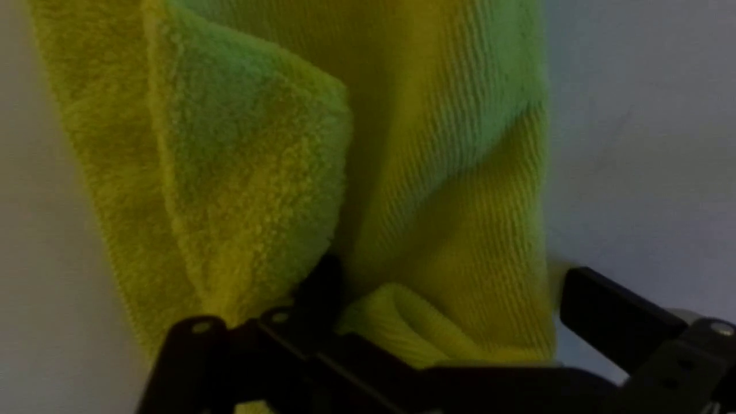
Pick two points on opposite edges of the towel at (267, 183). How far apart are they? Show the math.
Physical span ≈ 14.8 cm
Endpoints: (86, 183), (541, 183)
Span in pixels = 541 − 86 = 455 px
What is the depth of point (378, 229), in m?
0.135
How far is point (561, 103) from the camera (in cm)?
12.8
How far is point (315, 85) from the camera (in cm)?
11.7
